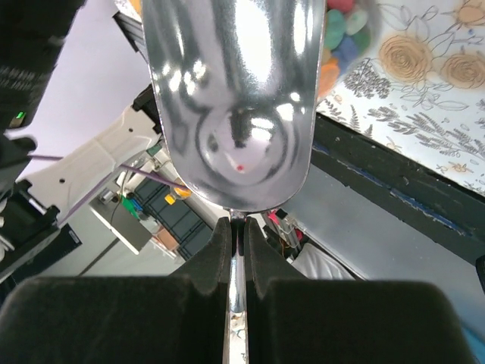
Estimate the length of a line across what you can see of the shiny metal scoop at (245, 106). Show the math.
Physical size ~ 5.6 cm
Endpoints: (158, 106), (314, 106)
Apparent size = 314 - 158 = 156 px
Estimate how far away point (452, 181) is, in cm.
28.0
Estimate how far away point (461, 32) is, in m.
0.179
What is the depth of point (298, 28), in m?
0.090
